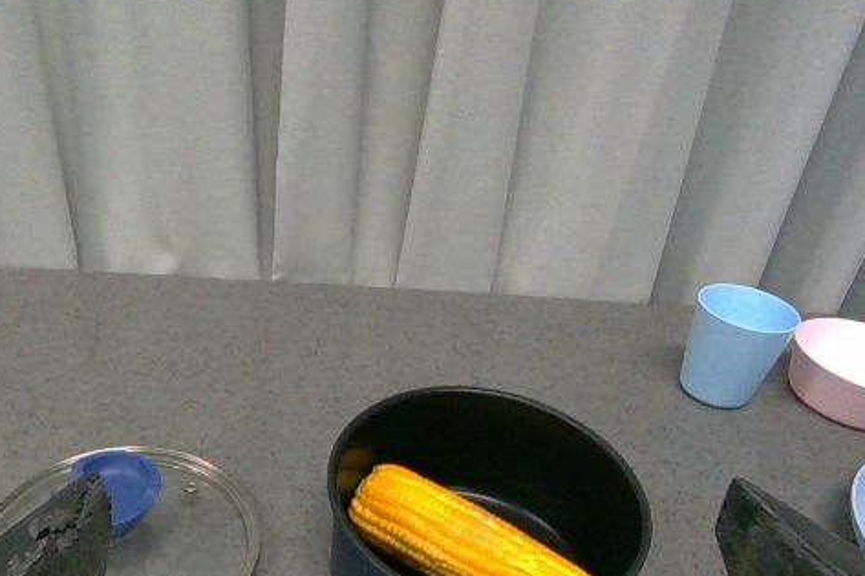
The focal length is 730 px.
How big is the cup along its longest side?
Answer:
10.4 centimetres
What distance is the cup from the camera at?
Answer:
55.6 centimetres
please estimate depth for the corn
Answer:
39.2 centimetres
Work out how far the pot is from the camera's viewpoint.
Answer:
46.2 centimetres
